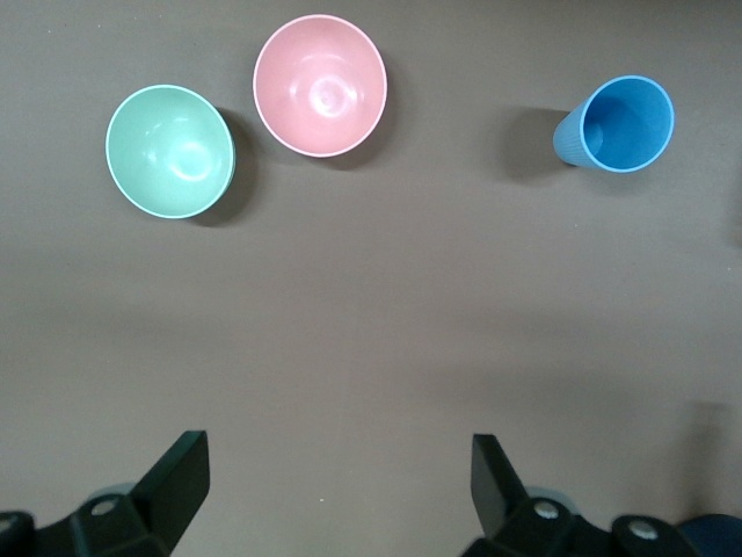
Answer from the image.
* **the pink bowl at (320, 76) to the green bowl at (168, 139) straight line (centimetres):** 19
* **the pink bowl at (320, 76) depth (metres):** 0.49
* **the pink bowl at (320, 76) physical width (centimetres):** 14
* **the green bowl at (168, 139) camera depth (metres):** 0.50
